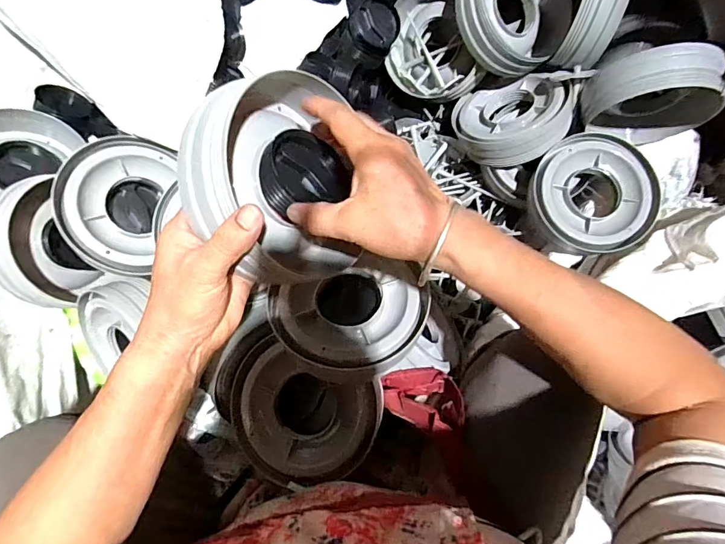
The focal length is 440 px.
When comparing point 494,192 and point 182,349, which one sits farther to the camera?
point 494,192

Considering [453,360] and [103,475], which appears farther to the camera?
[453,360]

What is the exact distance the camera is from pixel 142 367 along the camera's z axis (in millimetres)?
286

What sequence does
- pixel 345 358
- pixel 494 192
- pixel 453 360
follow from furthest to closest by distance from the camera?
pixel 494 192 → pixel 453 360 → pixel 345 358

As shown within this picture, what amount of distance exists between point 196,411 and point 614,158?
2.143ft

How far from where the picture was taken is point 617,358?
0.273 metres

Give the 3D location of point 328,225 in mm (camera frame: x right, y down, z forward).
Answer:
(-23, -32, 292)

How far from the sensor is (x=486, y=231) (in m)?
0.283

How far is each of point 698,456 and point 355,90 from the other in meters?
0.594

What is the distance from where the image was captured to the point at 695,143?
664mm

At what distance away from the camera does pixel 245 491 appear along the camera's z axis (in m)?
0.463

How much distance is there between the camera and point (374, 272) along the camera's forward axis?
0.471 meters

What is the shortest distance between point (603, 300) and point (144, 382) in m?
0.304

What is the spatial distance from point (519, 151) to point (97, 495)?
581 mm

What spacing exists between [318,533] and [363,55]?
588mm

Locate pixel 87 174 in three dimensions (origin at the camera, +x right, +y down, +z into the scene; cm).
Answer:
(-30.3, -10.8, 48.4)

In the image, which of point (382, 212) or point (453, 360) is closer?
point (382, 212)

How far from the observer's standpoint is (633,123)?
2.090ft

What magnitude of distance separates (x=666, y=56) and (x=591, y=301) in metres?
0.405

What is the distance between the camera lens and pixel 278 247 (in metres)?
0.346

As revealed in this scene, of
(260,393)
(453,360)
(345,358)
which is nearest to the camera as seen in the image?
(345,358)

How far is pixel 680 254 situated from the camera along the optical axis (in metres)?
0.547

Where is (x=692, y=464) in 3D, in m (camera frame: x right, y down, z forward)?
(0.174, 0.102, 0.228)
